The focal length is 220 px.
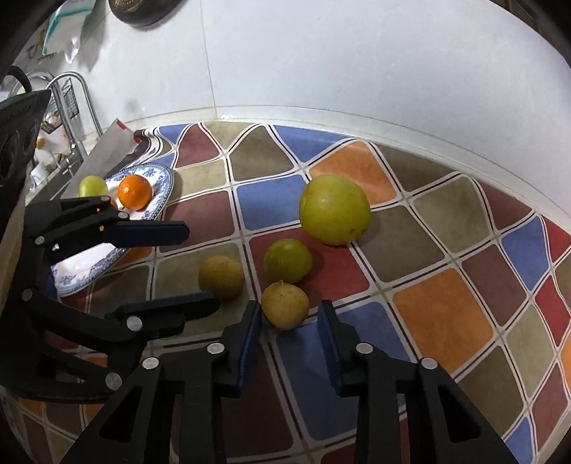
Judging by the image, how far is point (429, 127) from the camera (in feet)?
0.562

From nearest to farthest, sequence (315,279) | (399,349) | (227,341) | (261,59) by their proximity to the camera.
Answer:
(227,341), (399,349), (315,279), (261,59)

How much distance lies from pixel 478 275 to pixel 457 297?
3.7 cm

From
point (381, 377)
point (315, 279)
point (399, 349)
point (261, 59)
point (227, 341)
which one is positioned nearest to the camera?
point (381, 377)

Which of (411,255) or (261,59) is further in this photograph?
(261,59)

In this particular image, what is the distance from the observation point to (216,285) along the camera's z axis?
12.3cm

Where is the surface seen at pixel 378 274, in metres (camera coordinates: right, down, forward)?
(0.063, 0.029, 0.141)

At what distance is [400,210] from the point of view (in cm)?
18.5

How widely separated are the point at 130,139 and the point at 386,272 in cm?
46.3

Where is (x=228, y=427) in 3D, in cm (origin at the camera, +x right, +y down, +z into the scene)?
(-3.1, 10.0, 7.9)

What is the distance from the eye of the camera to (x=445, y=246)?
0.152 metres

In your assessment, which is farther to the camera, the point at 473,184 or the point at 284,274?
the point at 473,184

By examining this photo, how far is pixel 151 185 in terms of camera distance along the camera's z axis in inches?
9.05

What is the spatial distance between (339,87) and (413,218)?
0.149 meters

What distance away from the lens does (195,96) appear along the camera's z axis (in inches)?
10.40

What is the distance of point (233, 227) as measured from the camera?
0.179 m

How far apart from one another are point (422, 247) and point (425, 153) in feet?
0.319

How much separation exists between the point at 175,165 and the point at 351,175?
234 millimetres

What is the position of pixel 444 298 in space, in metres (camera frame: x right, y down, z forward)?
(0.111, 0.045, 0.121)

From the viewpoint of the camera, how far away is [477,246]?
149mm

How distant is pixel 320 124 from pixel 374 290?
0.182 m

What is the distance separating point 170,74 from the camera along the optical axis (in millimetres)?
247

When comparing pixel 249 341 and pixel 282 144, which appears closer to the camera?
pixel 249 341
